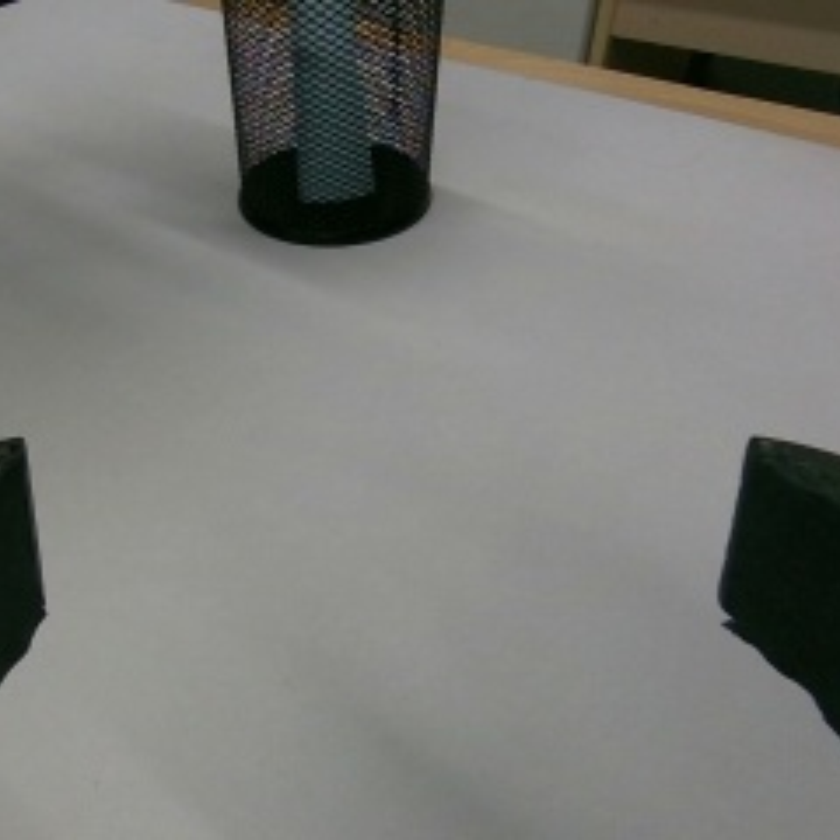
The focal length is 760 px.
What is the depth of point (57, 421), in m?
0.23
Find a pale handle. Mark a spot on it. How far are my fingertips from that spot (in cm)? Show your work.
Where the fingertips would meet: at (373, 463), depth ≈ 11.2 cm
Pale handle: at (334, 106), depth ≈ 26.6 cm
Ahead = object depth - fingertip depth = 26.6 - 11.2 = 15.4 cm
Right of the fingertips ≈ -0.2 cm
Down from the fingertips ≈ -11.6 cm
Total distance = √(ahead² + right² + down²) = √(15.4² + (-0.2)² + (-11.6)²) = 19.3 cm
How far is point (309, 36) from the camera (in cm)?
24.8
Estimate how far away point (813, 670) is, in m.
0.08
